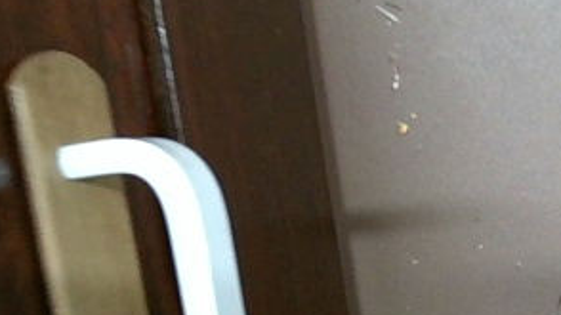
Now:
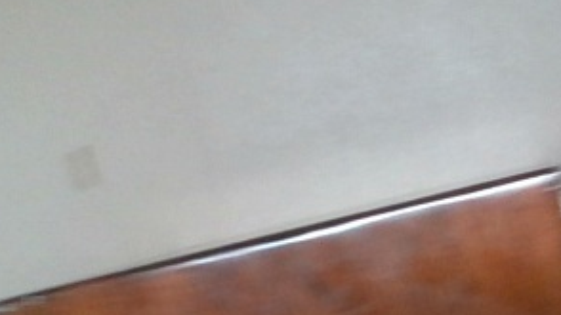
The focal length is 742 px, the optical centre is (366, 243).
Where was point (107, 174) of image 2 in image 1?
out of view
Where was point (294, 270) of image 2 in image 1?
out of view
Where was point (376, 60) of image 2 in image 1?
out of view
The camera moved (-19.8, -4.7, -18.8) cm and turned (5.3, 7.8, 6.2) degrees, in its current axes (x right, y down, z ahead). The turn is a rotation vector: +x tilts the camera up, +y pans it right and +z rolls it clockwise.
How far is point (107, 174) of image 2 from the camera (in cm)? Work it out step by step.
Match in image 1: out of view, so can't triangulate
Depth by eye ~ 53.5 cm
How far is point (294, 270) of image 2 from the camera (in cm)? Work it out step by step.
Match in image 1: out of view, so can't triangulate
Depth by eye ~ 30.4 cm
